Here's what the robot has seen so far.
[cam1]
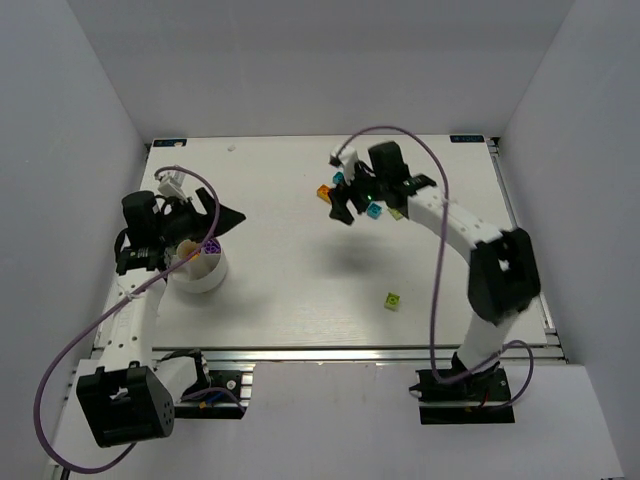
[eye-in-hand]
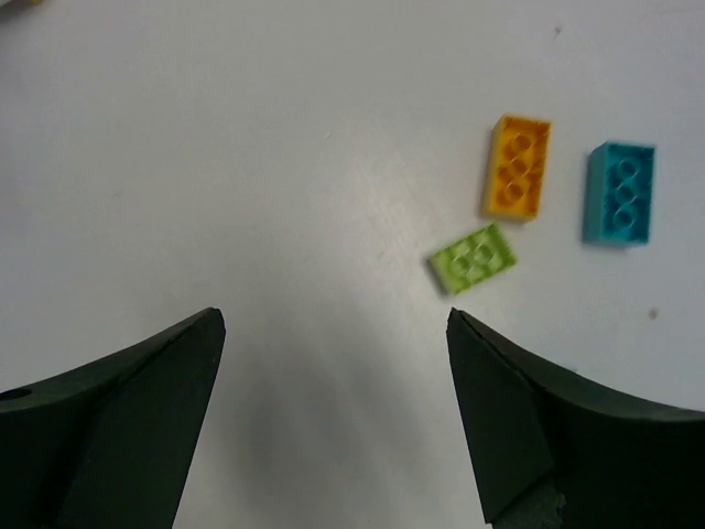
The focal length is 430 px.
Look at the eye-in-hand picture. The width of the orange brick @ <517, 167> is 0.035 m.
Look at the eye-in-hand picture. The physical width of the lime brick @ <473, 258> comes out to 0.030 m.
